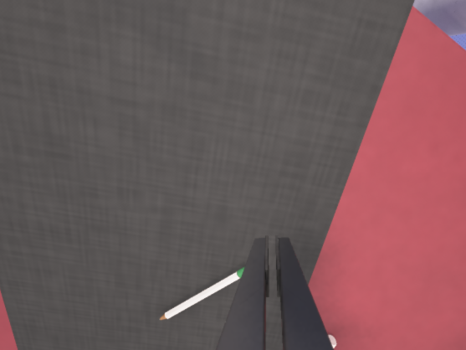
By how much should the gripper move forward to bring its tips level with the pencil at pixel (203,294) in m? Leave out the unit.
Answer:
0.088
Could you work out how far sideways the hand must move to line up with the pencil at pixel (203,294) in m? Leave out the unit. Count right as positive.
Answer:
-0.066
How far to the left or right of where the gripper is pointing is point (48,295) in m? Leave out the unit. Use signs: + is right.
Answer:
-0.228
